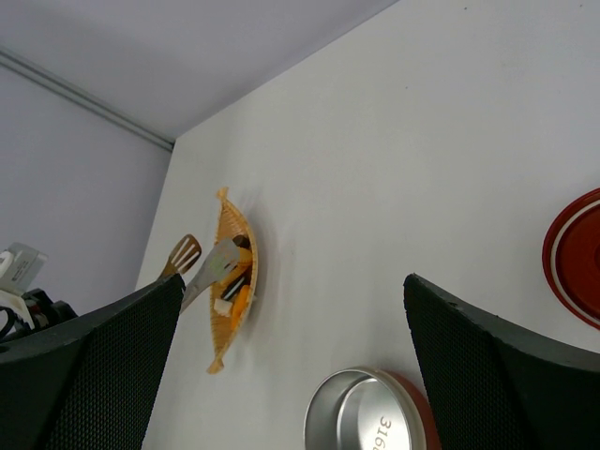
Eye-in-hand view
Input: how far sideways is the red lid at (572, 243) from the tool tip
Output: The left/right gap between the gripper fingers and the red lid at (572, 243) measures 21.7cm to the right.
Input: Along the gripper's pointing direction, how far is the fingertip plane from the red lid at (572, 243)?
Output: Counting only the direction the gripper points, the red lid at (572, 243) is ahead of the jaw tips by 9.3cm.
